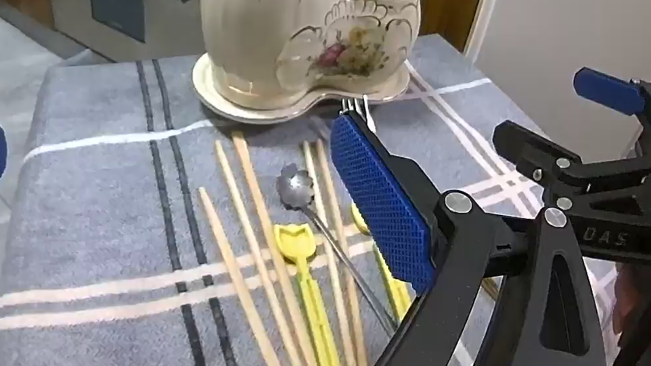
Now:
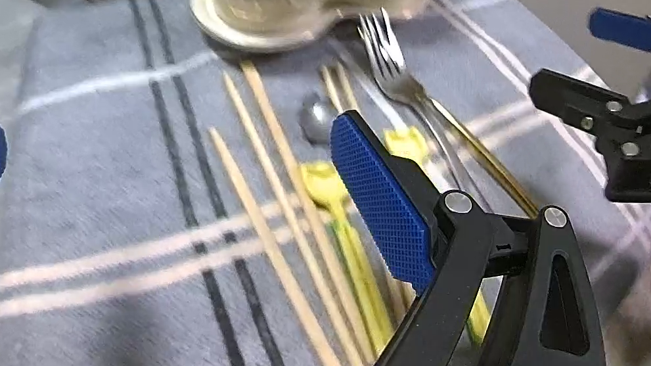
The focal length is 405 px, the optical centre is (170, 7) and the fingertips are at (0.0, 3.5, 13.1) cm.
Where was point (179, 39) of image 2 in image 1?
[178, 105]
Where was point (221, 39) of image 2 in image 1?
[215, 110]
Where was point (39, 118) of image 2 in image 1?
[47, 163]
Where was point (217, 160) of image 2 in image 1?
[203, 215]
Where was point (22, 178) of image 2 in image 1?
[29, 214]
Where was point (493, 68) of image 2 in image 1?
[462, 149]
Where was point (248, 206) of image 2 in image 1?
[226, 256]
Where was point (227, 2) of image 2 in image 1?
[224, 78]
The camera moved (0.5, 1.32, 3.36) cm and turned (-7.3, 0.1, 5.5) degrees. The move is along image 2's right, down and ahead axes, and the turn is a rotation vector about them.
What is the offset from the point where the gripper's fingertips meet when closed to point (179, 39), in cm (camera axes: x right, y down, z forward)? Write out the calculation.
In image 1: (178, 105)
Lens distortion: too large to triangulate
Depth by eye ≈ 28.6 cm
Right of the camera = (x - centre x) × depth / focal length = (179 - 170) × 28.6 / 405 = 0.6 cm
Down from the camera = (y - centre y) × depth / focal length = (39 - 7) × 28.6 / 405 = 2.3 cm
Offset = (right, down, depth) - fingertips = (0.6, 2.3, 28.6) - (0.0, 3.5, 13.1) = (0.6, -1.2, 15.5) cm
Would the fingertips close on that exact spot? no
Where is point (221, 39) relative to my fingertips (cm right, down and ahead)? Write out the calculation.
In image 1: (215, 110)
Lens distortion: too large to triangulate
Depth by eye ≈ 25.4 cm
Right of the camera = (x - centre x) × depth / focal length = (221 - 170) × 25.4 / 405 = 3.2 cm
Down from the camera = (y - centre y) × depth / focal length = (39 - 7) × 25.4 / 405 = 2.0 cm
Offset = (right, down, depth) - fingertips = (3.2, 2.0, 25.4) - (0.0, 3.5, 13.1) = (3.2, -1.5, 12.3) cm
Would the fingertips close on that exact spot? no
